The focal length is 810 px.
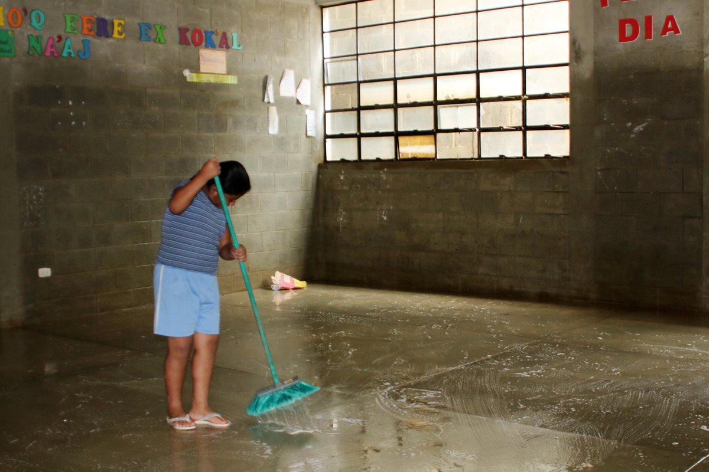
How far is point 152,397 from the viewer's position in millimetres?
4633

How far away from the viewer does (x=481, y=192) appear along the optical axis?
8094 mm

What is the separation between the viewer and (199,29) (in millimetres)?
8070

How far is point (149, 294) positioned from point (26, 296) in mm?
1217

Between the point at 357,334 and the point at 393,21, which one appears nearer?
the point at 357,334

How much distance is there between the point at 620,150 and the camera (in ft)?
23.6

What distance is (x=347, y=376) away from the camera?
5.02 meters

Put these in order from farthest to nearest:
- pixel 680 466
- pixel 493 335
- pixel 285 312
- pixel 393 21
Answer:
pixel 393 21
pixel 285 312
pixel 493 335
pixel 680 466

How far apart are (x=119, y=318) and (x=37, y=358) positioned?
1.51 meters

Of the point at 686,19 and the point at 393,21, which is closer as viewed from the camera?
the point at 686,19

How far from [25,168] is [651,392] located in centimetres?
524

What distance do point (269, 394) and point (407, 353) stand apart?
5.60 feet

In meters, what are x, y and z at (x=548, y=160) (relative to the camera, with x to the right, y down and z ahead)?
(1.83, -0.72, 7.64)

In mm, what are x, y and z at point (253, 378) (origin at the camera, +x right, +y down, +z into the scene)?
(-630, 892, 5059)

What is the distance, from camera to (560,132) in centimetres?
761

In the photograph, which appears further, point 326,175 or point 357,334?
point 326,175

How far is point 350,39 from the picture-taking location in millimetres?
9180

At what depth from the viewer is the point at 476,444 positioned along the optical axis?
3729 millimetres

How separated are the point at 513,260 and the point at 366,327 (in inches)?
82.1

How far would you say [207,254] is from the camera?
3.93 metres

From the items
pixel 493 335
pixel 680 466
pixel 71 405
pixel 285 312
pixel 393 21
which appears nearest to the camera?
pixel 680 466

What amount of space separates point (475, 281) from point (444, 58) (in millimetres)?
2325

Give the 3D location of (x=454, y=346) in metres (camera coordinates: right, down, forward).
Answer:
(0.72, 0.79, 5.80)
